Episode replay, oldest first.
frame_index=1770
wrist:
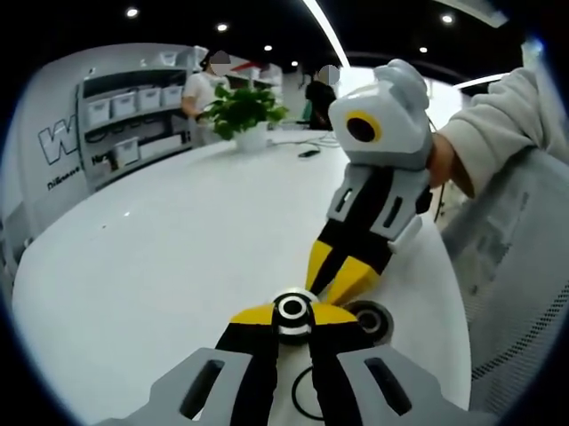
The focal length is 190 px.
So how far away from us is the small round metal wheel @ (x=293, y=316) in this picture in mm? 112 millimetres.
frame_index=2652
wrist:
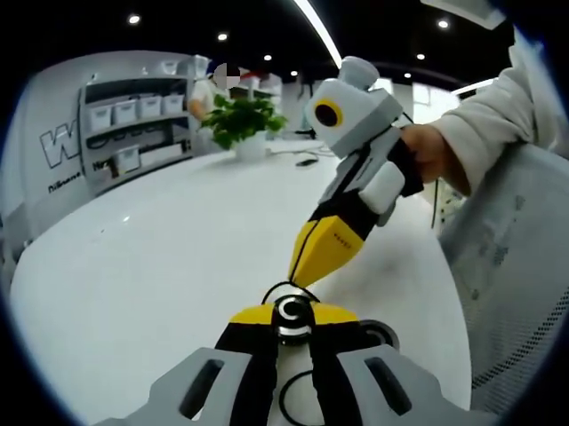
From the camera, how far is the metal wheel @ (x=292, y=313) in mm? 119 millimetres.
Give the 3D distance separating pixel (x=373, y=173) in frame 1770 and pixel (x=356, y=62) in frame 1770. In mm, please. 5728 millimetres.
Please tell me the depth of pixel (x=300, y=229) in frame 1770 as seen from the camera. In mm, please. 242 millimetres.
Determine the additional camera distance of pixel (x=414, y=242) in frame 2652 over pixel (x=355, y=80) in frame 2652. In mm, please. 89 millimetres.
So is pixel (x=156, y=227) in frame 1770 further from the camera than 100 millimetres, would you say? Yes.
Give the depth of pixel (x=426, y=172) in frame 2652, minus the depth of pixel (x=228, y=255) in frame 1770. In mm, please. -49 millimetres.
